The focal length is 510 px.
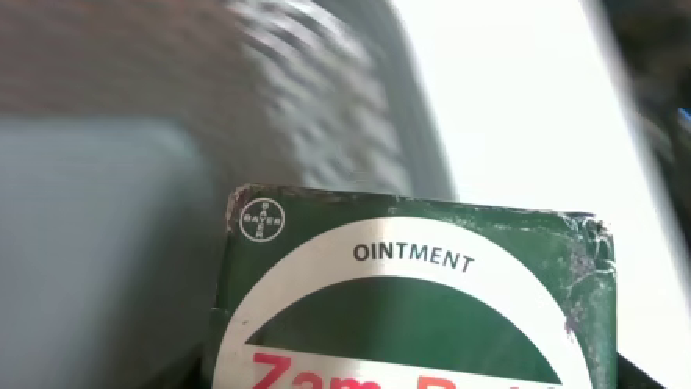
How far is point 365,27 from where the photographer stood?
15.41 inches

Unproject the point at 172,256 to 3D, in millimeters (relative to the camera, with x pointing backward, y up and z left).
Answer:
(-476, -57, 156)

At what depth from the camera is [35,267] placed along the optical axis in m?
0.396

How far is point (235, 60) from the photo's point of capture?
0.416 m

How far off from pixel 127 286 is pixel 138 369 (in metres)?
0.069

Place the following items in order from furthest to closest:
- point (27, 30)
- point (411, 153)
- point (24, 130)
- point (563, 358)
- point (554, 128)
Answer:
point (554, 128)
point (24, 130)
point (411, 153)
point (27, 30)
point (563, 358)

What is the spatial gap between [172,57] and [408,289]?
1.189 feet

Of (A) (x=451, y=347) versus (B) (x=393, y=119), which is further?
(B) (x=393, y=119)

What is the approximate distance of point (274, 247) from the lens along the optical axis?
0.082m

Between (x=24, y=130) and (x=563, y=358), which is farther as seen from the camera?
(x=24, y=130)

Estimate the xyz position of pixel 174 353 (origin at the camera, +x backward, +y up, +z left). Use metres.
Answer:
(-0.458, -0.140, 0.149)

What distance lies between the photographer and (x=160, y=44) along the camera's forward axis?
367 millimetres

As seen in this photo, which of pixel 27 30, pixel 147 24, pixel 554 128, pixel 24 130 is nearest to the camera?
pixel 27 30

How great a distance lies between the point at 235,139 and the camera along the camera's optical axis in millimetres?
490

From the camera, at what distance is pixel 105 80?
0.395 metres

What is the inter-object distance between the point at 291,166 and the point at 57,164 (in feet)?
0.615

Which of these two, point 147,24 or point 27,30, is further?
point 147,24

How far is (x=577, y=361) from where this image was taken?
70 millimetres

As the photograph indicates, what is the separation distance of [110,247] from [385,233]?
1.361 feet

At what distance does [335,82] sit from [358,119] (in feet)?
0.120

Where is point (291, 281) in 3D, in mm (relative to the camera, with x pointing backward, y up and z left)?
(-79, -13, 8)

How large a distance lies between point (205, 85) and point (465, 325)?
41.0 centimetres

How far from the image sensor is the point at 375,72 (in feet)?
1.304
